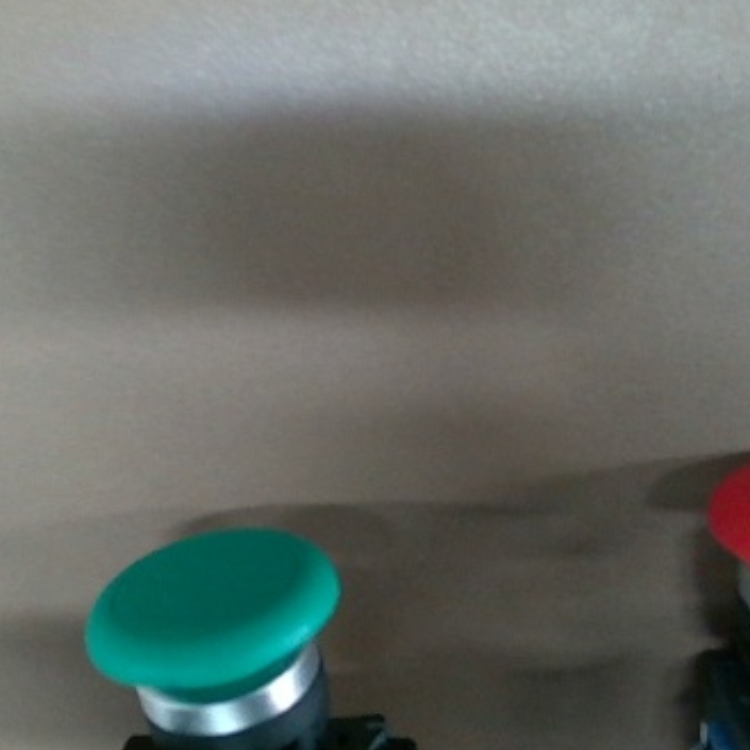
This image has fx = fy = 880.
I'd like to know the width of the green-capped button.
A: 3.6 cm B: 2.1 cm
A

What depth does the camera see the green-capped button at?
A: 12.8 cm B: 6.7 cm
A

